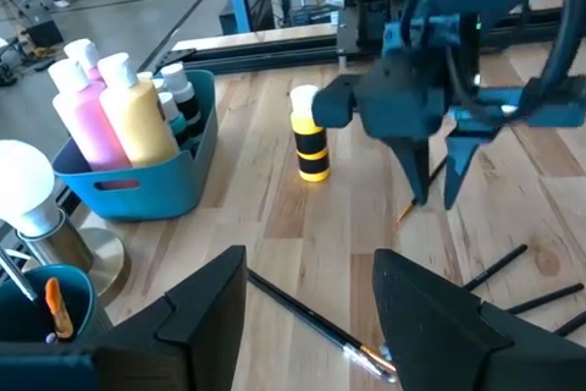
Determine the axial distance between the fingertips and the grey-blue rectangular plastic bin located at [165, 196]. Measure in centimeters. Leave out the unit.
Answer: 28
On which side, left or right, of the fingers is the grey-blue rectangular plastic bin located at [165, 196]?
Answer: left
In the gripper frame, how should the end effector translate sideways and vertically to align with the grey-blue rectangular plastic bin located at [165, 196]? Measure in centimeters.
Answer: 12 to the left, 7 down
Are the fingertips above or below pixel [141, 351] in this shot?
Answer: above
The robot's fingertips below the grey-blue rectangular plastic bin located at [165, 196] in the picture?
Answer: yes
